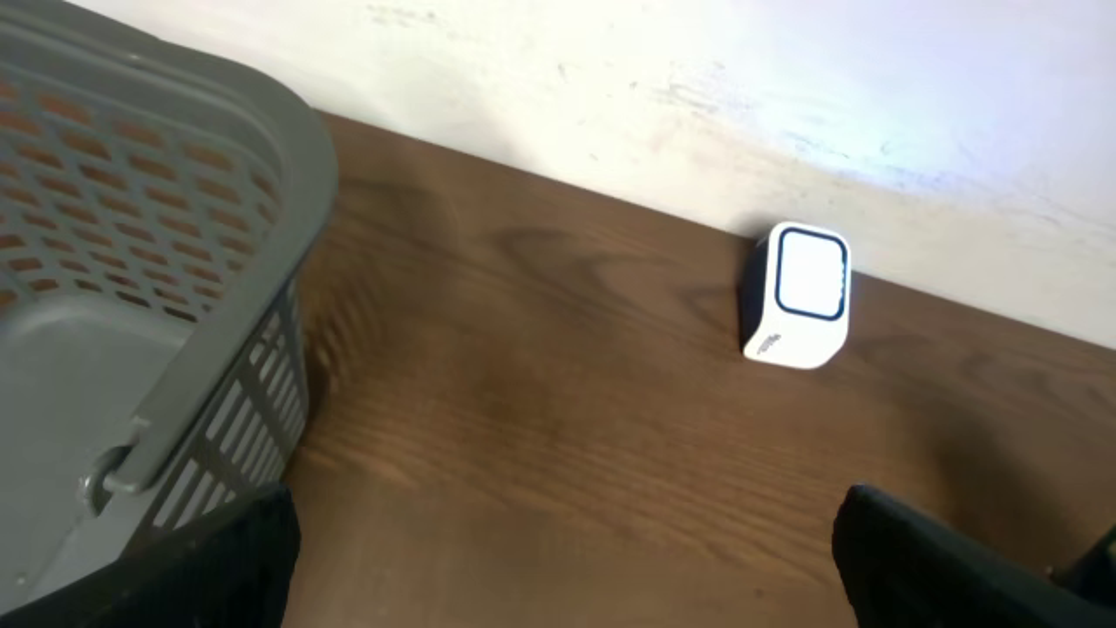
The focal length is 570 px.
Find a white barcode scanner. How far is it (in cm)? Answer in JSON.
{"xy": [799, 262], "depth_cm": 53.8}
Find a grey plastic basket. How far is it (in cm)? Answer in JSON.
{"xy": [168, 164], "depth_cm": 31.2}
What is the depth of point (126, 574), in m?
0.064
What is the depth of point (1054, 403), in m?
0.626
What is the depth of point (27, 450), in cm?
40.1
